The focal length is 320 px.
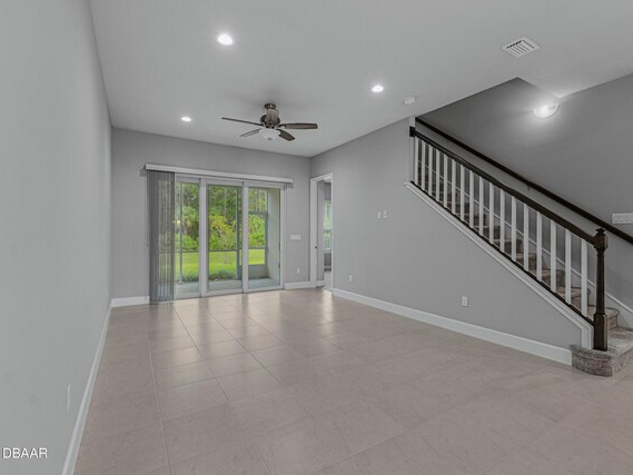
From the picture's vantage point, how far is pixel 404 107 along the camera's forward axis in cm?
465

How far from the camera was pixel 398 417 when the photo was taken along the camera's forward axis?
2213 mm

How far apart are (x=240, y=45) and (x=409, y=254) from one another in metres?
3.61

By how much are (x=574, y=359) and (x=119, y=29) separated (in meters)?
5.26

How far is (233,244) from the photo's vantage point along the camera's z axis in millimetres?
6679

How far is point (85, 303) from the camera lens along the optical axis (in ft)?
7.72

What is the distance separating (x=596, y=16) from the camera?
2680 millimetres

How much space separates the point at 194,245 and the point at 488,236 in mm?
5106

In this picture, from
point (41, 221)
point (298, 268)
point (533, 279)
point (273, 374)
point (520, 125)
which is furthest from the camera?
point (298, 268)

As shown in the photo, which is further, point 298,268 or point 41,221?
point 298,268

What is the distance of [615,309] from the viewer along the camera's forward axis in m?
3.72

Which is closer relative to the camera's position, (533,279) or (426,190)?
(533,279)

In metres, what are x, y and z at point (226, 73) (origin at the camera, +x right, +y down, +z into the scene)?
(-1.04, -1.89, 3.65)

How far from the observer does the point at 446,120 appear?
5.79m

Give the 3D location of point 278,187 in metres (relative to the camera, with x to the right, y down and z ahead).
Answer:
(-0.86, -1.13, 7.18)

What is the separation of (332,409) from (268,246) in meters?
5.19

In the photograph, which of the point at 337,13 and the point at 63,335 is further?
the point at 337,13

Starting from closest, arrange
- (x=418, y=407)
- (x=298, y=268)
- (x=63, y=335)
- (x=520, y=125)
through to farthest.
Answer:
1. (x=63, y=335)
2. (x=418, y=407)
3. (x=520, y=125)
4. (x=298, y=268)

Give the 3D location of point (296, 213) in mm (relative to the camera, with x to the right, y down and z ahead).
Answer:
(-469, -570, 7375)

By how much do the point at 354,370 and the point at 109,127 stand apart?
510cm

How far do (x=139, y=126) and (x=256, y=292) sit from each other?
3821 mm

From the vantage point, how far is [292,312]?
518 cm

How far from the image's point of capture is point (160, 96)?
4215 millimetres
